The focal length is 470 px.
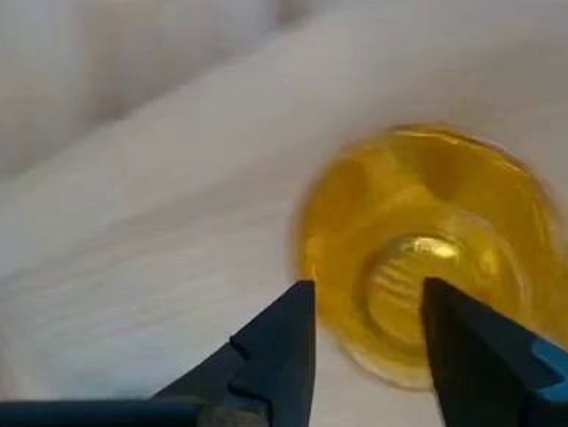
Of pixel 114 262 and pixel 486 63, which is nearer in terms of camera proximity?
pixel 486 63

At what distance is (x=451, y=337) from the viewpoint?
0.082m

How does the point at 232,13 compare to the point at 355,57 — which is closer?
the point at 355,57

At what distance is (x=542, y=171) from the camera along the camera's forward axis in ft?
0.592

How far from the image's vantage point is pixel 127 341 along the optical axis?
0.835ft

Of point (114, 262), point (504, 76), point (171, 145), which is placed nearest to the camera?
point (504, 76)

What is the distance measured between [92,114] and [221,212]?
106 mm

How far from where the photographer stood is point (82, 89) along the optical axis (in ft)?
0.877

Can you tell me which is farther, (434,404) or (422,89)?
(434,404)

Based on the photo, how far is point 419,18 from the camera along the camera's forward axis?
6.96 inches

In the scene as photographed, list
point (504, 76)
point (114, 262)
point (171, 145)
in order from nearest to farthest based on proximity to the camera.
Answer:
point (504, 76) → point (171, 145) → point (114, 262)

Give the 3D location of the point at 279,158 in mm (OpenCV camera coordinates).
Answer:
(-1, -24, 206)

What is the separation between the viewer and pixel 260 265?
0.732 ft

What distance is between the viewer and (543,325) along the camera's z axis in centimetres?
18.8

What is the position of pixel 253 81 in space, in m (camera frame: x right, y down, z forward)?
(-0.012, -0.055, 0.200)

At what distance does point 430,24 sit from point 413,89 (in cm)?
2.5

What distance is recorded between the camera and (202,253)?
0.751ft

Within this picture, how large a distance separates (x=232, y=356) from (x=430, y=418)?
7.56 inches

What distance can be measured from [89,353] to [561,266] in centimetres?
23.8

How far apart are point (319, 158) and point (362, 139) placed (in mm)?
20

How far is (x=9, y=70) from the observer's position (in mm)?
275

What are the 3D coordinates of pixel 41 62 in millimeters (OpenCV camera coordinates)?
(-131, -82, 268)

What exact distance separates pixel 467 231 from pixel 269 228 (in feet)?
0.284
